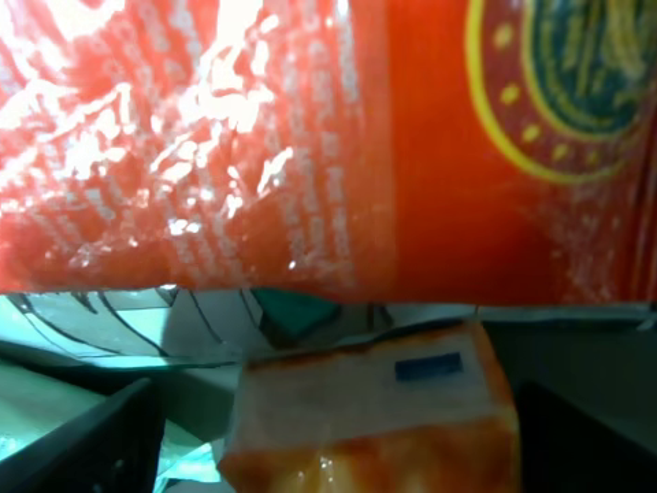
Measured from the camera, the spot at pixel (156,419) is 10 centimetres away.
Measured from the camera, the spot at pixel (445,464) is 7 centimetres away.
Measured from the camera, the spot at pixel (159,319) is 8 centimetres away.
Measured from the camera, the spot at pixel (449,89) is 3 centimetres away.
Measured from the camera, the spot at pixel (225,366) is 9 centimetres away.
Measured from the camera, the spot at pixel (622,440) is 7 centimetres away.
